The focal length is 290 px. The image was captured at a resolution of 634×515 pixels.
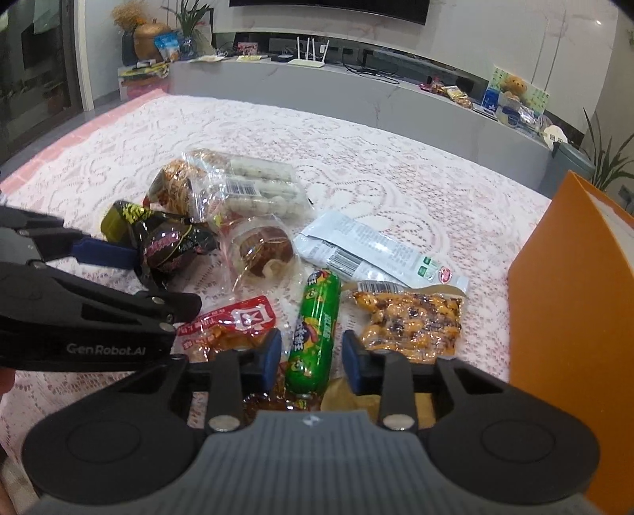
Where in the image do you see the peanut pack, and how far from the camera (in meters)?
(408, 321), 0.165 meters

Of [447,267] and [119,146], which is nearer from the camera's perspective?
[447,267]

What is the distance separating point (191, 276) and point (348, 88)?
5.021 feet

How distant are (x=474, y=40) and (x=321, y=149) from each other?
1.576m

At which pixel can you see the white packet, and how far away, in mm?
(376, 253), 218 mm

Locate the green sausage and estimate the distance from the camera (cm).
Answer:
[315,325], 15.9 cm

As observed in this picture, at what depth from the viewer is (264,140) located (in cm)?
36.5

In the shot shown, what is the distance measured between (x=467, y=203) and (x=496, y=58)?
1.582 m

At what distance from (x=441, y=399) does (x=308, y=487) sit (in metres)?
0.047

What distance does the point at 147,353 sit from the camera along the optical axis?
0.330 ft

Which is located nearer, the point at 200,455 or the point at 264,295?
the point at 200,455

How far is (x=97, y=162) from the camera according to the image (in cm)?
30.7

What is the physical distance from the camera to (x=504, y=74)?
1.134 meters

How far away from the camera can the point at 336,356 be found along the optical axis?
0.168m

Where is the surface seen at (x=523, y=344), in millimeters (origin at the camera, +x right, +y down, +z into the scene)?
(146, 53, 164)

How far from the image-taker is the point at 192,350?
0.515 ft

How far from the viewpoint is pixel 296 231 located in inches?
9.16

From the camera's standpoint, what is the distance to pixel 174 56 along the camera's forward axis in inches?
59.30

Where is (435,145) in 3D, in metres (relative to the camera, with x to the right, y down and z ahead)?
(0.657, -0.658, 1.411)

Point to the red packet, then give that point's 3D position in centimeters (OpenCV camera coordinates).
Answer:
(233, 321), at (-4.8, 3.3, 17.5)

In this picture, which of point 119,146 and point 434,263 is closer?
point 434,263

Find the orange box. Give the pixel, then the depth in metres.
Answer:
(566, 277), 0.136 metres
